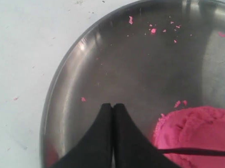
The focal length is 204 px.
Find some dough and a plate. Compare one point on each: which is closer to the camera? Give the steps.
Dough: at (202, 129), depth ≈ 13.3 cm
Plate: at (144, 64), depth ≈ 19.6 cm
Comparison: 13.3 < 19.6
Answer: dough
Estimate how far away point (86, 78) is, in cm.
18.2
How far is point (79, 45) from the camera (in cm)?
18.8
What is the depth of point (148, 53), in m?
0.202
